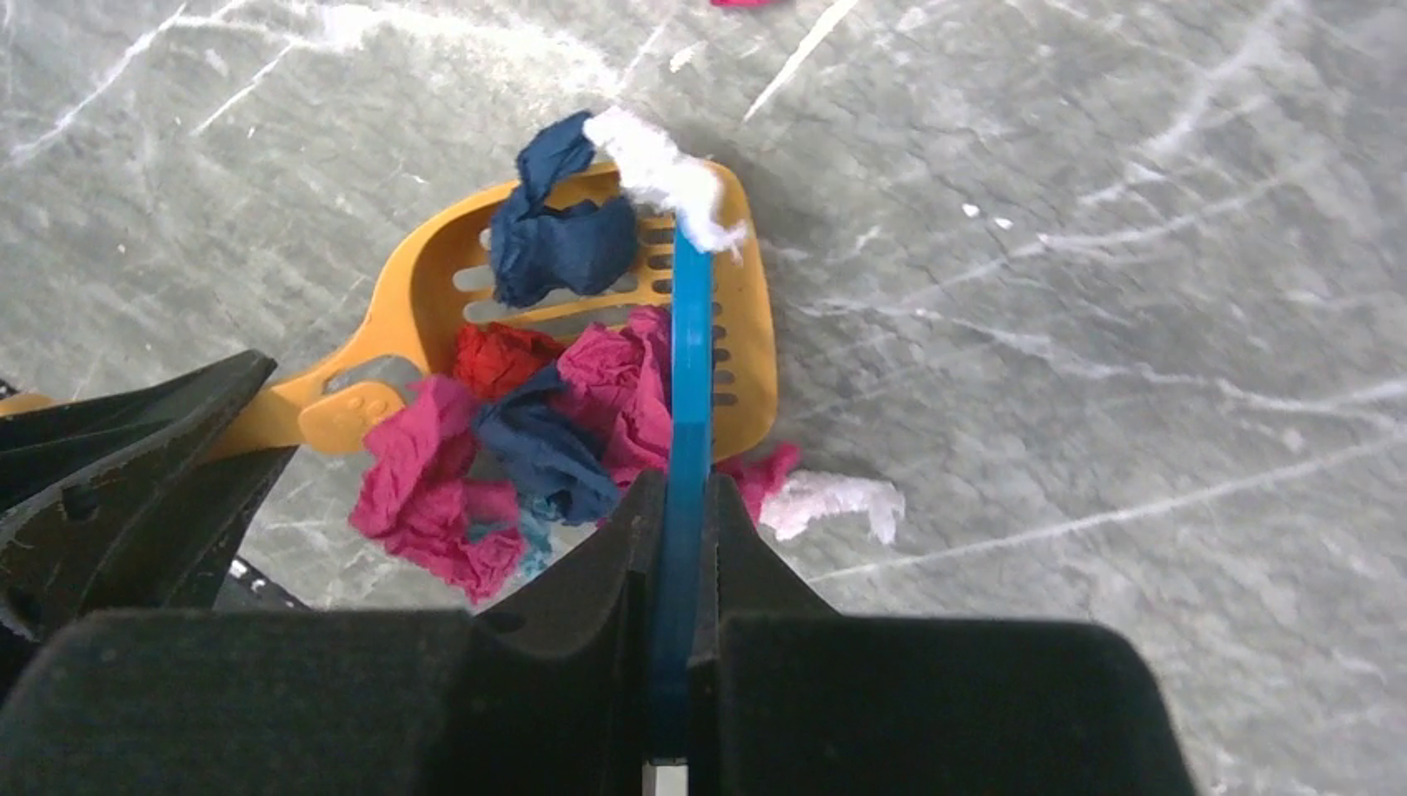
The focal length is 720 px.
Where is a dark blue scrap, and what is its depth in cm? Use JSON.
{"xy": [545, 448], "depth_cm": 18.2}
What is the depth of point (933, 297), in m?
0.235
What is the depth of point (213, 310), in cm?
29.5
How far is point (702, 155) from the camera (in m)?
0.228
